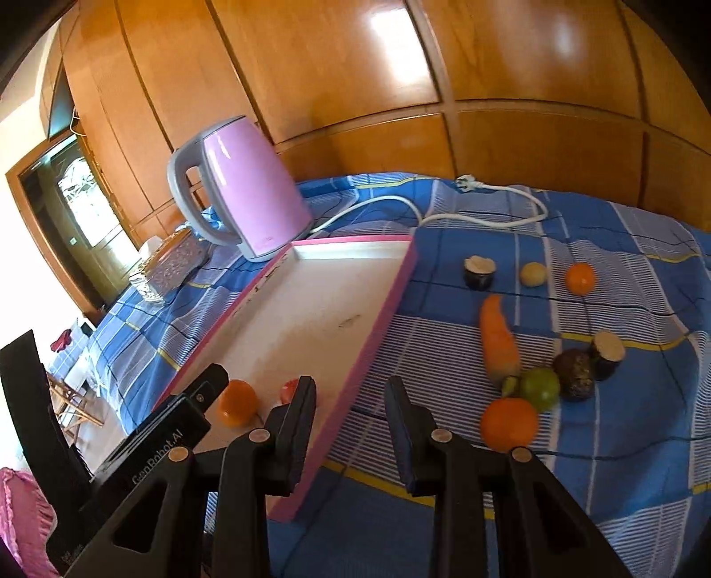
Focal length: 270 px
Q1. Is the small yellow fruit near (x=532, y=274) at a shallower depth than the dark fruit near (x=576, y=374)? (yes/no)
A1. No.

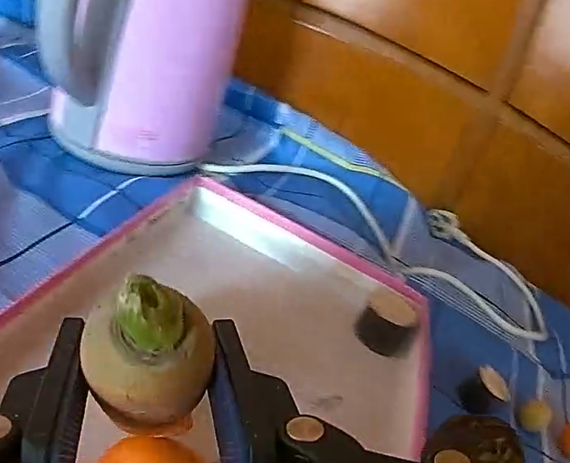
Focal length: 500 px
Q2. Is the carrot near (x=148, y=354) at a shallower depth than the surface at (x=94, y=99)? (yes/no)
A2. Yes.

